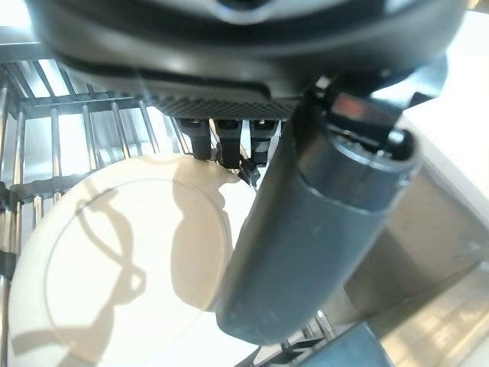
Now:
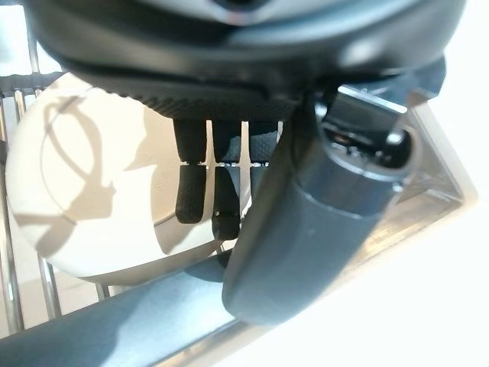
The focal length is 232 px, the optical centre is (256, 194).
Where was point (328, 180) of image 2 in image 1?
on the gripper
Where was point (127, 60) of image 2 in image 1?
on the gripper
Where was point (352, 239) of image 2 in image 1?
on the gripper
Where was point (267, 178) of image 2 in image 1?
on the gripper
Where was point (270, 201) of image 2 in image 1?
on the gripper
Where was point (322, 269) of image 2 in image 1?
on the gripper
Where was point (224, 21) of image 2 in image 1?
on the gripper
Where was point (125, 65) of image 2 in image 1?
on the gripper
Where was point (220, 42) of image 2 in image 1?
on the gripper
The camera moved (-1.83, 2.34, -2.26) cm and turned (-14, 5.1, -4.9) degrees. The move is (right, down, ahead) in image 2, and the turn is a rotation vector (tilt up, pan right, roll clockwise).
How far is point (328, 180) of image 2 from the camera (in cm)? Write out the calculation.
In image 1: it moves with the camera, so can't triangulate
Depth ≈ 4.9 cm
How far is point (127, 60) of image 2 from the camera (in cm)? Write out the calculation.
In image 1: it moves with the camera, so can't triangulate
Depth ≈ 4.5 cm
